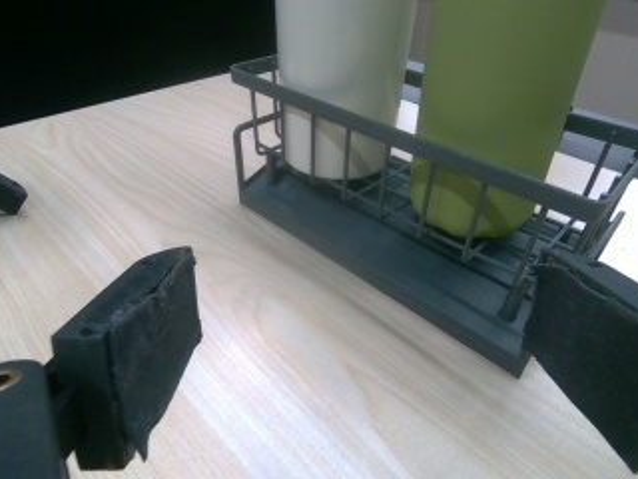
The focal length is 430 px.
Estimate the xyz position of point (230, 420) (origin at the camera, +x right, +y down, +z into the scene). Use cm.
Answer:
(-4.1, 8.3, 20.0)

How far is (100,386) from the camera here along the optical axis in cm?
6.4

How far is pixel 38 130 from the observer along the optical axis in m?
0.437

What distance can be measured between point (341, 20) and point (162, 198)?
20.1 centimetres

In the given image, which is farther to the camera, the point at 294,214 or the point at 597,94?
the point at 597,94

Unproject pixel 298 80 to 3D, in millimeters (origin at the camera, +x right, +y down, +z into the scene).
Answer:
(-12, -91, 249)

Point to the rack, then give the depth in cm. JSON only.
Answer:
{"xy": [379, 240], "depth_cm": 27.5}

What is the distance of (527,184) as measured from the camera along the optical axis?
173 millimetres

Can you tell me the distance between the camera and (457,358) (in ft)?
0.751

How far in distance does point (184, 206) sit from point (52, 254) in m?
0.095

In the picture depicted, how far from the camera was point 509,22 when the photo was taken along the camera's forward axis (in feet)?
0.544

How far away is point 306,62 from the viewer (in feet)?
0.786

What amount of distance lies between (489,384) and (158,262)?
18.8 centimetres

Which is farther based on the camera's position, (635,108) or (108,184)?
(635,108)

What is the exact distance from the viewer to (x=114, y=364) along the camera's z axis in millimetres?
64

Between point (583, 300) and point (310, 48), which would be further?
point (310, 48)

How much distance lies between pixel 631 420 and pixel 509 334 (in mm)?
160

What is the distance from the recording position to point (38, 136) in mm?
427
